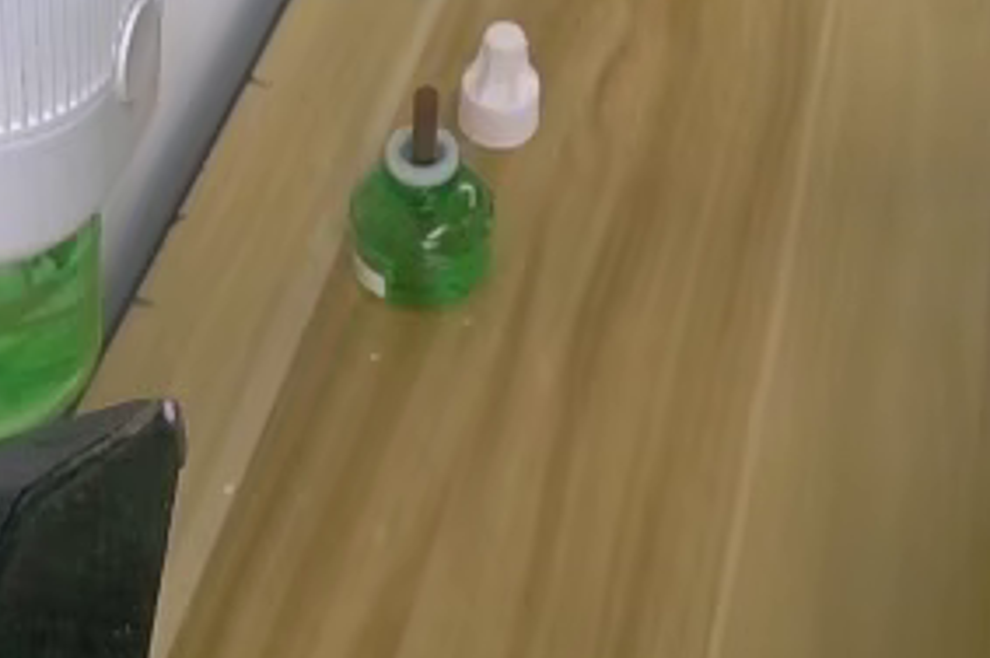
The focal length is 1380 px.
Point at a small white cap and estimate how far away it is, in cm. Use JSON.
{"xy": [498, 82], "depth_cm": 42.0}
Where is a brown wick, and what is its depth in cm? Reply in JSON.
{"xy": [428, 99], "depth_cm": 38.4}
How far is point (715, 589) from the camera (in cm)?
36.8
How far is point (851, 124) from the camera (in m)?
0.47
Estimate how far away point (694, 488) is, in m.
0.39
